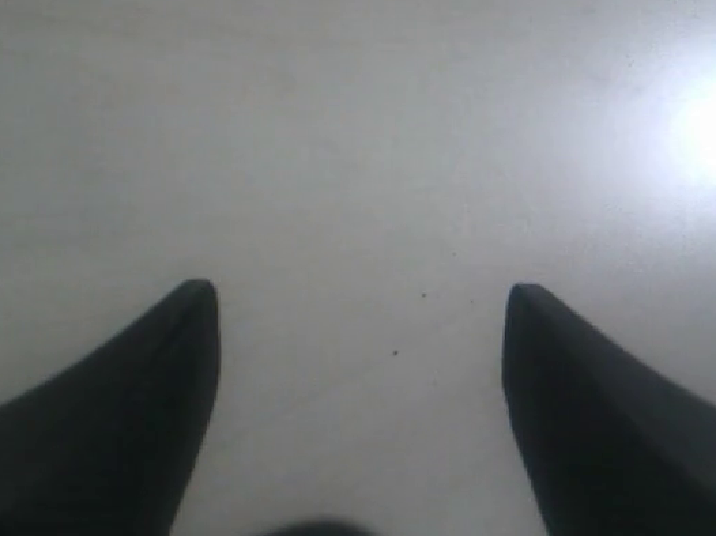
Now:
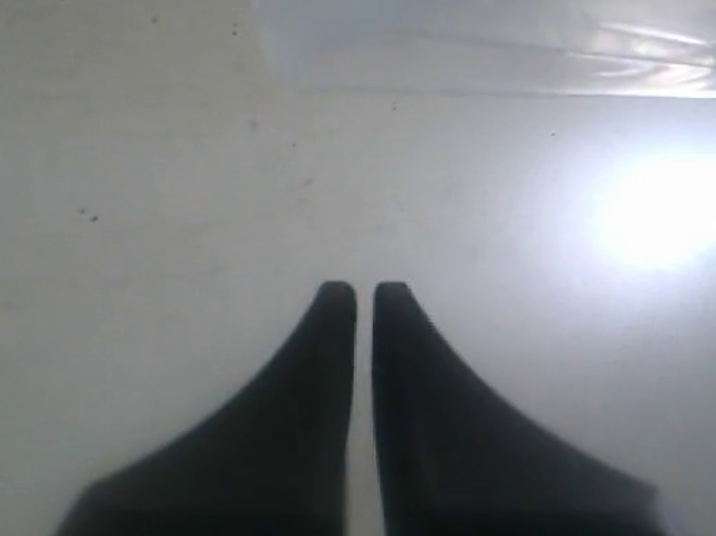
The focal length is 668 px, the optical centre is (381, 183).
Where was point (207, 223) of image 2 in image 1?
out of view
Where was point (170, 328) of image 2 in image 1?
[291, 96]
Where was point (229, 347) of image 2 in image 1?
[348, 129]
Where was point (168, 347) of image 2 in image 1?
[287, 116]
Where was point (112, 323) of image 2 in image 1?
[232, 78]
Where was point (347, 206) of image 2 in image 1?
[477, 5]
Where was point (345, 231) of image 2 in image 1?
[472, 33]
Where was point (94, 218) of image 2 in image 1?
out of view
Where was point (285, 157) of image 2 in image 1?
out of view
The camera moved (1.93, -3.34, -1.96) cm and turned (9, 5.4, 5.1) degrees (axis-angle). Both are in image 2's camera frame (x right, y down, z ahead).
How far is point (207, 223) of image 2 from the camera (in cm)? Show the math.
Same point in image 1: out of view, so can't triangulate
Depth by eye ≈ 20.7 cm
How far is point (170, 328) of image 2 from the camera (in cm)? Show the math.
Same point in image 1: (291, 96)
Lens distortion: small
With the camera's turn undone = (291, 96) rotated by (-9, -5.4, -5.1) degrees = (224, 212)
Parallax in y = 212 − 328 = -116 px
Pixels from centre = 212 − 183 = 29 px
Depth = (focal length × move down − pixels from centre × move ahead) ÷ parallax = (668 × (-3.34) − 29 × (-1.96)) ÷ (-116) = (-2231.12 − (-56.84)) ÷ (-116) = -2174.28 ÷ (-116) = 18.7 cm
